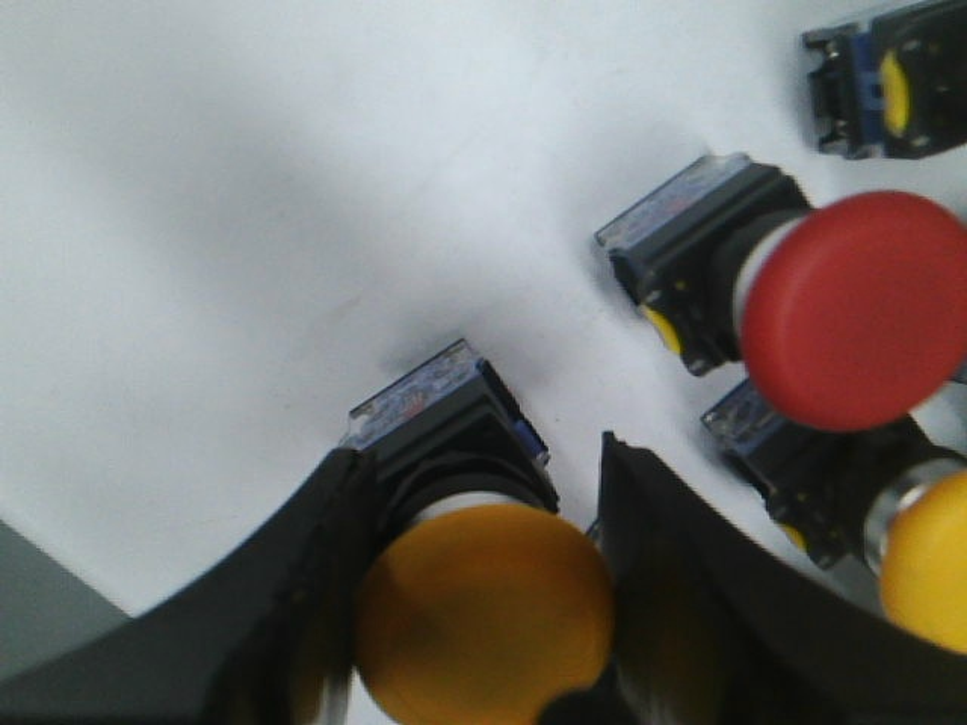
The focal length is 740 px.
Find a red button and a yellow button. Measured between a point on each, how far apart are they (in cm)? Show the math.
Red button: at (854, 320), depth ≈ 11.1 cm
Yellow button: at (485, 610), depth ≈ 10.4 cm
Difference in the image plane ≈ 6.8 cm
Depth difference = 11.1 − 10.4 = 0.7 cm
Total distance = √(difference in the image plane² + depth difference²) = √(6.8² + 0.7²) = 6.8 cm
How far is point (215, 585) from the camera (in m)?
0.078
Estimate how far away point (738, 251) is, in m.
0.129
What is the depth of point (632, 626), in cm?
10.8
